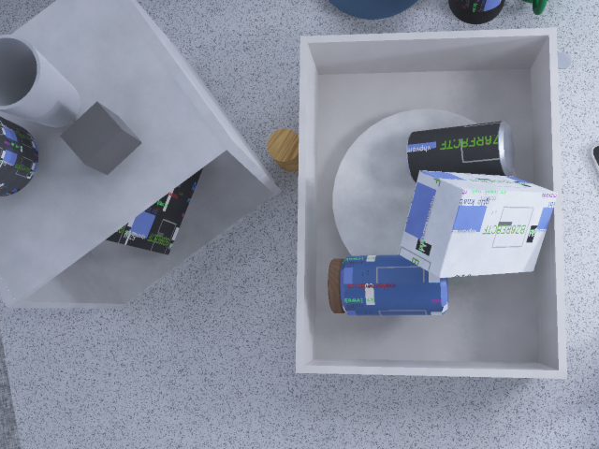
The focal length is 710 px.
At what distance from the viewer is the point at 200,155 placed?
683mm

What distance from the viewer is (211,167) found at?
0.968 m

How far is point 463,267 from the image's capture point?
73.4 cm

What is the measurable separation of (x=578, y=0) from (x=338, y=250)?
46.2 centimetres

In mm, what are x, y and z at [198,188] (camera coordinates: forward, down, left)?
(967, -49, 136)

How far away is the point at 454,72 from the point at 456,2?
0.090 metres

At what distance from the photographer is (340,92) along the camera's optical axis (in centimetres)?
96.3

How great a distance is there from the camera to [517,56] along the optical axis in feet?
2.911

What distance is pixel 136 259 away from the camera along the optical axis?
96.7cm

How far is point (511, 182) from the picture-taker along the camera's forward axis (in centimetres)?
78.6

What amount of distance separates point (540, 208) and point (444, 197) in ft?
0.447

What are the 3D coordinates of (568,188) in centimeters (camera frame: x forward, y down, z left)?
(90.9, -4.7, -34.8)

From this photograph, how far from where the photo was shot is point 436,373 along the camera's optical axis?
789 millimetres

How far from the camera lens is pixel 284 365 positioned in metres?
0.933

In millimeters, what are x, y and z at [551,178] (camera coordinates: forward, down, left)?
(804, -53, -288)
